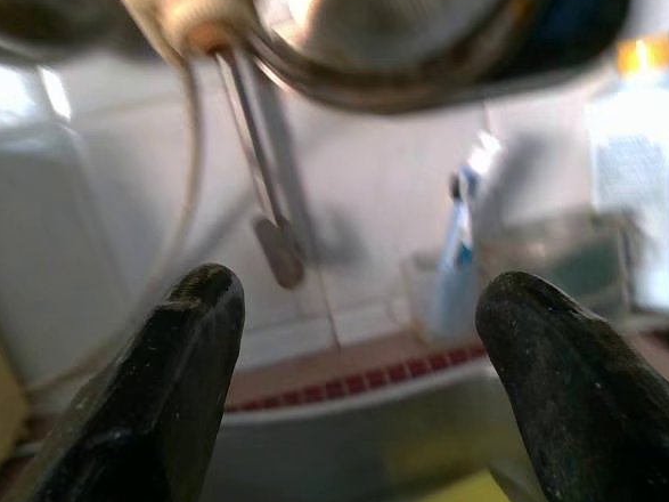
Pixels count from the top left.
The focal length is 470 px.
Is it more than 50 centimetres from the camera to the surface at 152,102? (Y/N)

N

Is the surface at 523,38 less than 90 centimetres away from where the picture was taken? (Y/N)

Y

Find out if the surface at 456,245 is farther than 20 centimetres from the camera
(Y/N)

Y

Depth estimate for the surface at 320,357, please. Don't use digits.

forty-seven centimetres

How distant is the surface at 392,349 from the surface at 456,245? Don't use digits.

twelve centimetres

Give me the range from the camera to the surface at 107,291. Don't use digits.

forty-four centimetres

Depth to the surface at 108,243, please. Don't use digits.

forty-three centimetres

Find the depth of the surface at 392,349. Don't use digits.

forty-five centimetres

